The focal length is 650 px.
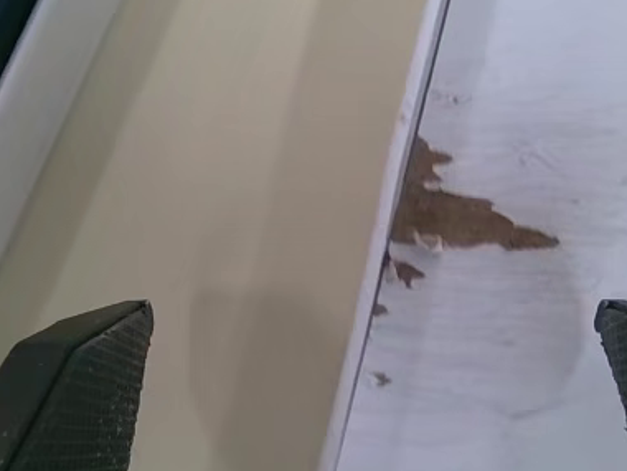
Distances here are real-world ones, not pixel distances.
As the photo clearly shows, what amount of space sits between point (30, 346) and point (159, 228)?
0.167ft

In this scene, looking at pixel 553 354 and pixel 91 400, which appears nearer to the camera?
pixel 91 400

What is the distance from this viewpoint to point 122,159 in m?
0.129

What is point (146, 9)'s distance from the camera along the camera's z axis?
137 mm

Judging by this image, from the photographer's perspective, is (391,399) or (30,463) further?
(391,399)

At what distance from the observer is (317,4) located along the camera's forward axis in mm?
136

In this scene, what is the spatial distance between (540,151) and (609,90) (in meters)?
0.019

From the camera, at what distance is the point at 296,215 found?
0.406 feet

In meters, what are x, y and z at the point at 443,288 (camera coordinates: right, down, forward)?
(0.023, 0.009, 0.114)

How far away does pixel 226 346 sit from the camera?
11.8cm

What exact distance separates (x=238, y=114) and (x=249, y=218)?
0.022 m

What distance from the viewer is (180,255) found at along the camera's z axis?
124mm

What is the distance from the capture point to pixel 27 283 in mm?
121

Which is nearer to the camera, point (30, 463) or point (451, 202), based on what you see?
point (30, 463)

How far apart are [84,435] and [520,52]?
102mm

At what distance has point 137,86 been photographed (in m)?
0.133

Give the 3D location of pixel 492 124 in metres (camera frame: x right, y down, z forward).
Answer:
(0.033, -0.020, 0.122)

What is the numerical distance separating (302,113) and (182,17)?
3.3 cm

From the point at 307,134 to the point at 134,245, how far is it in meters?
0.040

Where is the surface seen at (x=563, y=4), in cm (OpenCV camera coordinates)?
(4.8, -4.5, 12.8)

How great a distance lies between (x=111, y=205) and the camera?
0.126 meters
